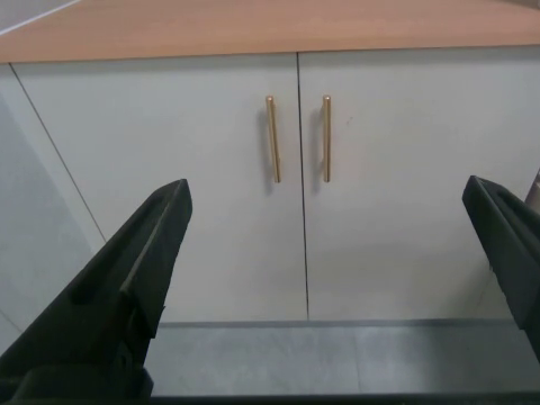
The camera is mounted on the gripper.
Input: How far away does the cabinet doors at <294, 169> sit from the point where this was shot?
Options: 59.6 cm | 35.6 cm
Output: 59.6 cm
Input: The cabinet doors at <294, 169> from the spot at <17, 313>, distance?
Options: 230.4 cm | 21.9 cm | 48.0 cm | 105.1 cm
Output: 48.0 cm
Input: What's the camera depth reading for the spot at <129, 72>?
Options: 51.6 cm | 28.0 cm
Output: 51.6 cm
